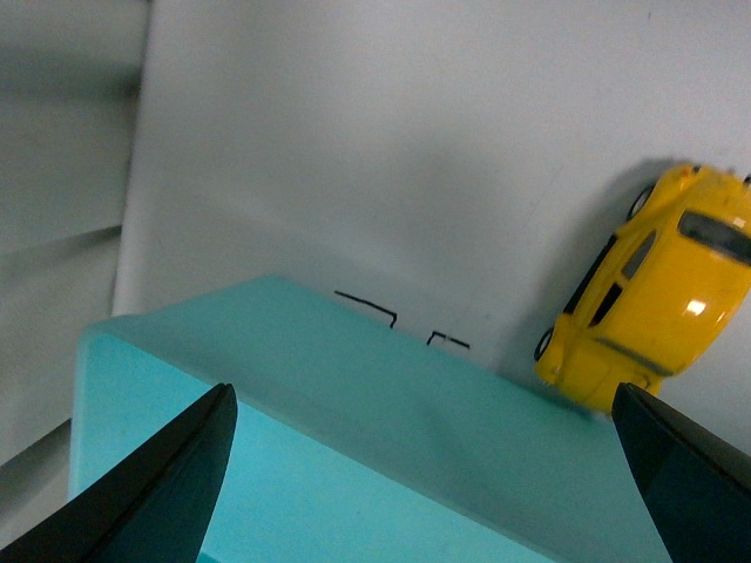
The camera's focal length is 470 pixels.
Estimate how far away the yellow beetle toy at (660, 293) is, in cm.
15.7
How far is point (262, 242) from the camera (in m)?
0.237
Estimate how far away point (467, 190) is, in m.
0.200
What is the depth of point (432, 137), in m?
0.198
